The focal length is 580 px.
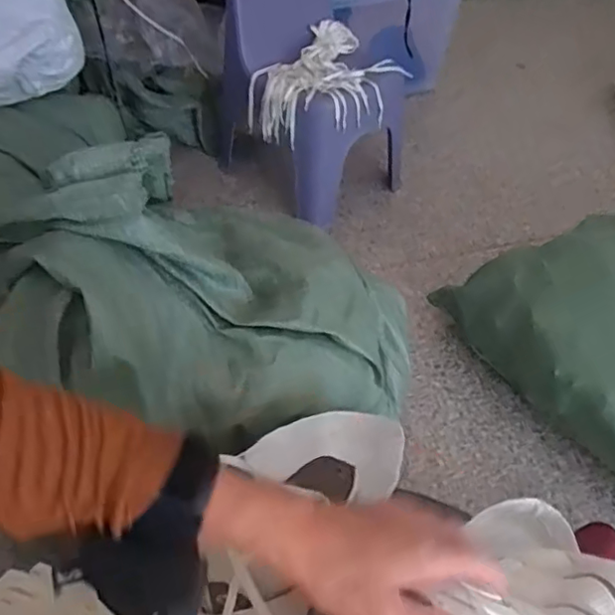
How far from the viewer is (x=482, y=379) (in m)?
1.154

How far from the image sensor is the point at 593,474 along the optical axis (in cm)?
102.0

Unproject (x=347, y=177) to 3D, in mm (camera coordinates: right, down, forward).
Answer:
(114, -372, 1657)

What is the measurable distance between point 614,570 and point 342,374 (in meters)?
0.334

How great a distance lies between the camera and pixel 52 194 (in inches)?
24.01

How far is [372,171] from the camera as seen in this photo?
5.392ft

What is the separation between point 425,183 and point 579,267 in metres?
0.640

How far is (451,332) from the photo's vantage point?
119.5 cm

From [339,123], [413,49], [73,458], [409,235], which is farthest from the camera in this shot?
[413,49]

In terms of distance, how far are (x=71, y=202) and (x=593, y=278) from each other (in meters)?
0.822

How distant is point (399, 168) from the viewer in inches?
61.53

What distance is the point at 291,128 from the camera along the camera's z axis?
50.98 inches

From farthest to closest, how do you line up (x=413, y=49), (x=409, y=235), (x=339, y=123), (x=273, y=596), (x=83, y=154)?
1. (x=413, y=49)
2. (x=409, y=235)
3. (x=339, y=123)
4. (x=83, y=154)
5. (x=273, y=596)

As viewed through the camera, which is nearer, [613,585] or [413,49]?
[613,585]

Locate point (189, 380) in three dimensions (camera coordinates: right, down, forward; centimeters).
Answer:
(-12.6, 7.7, 63.0)

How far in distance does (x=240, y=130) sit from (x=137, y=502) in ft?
4.233

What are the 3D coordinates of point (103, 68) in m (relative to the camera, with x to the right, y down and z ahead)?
(-0.497, -0.585, 1.426)

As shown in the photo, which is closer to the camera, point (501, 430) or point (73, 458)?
point (73, 458)

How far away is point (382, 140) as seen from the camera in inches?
63.44

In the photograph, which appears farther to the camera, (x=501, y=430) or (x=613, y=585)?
(x=501, y=430)

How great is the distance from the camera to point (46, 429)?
1.090 feet

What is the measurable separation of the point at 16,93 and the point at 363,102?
2.242ft

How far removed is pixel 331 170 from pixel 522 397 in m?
0.672
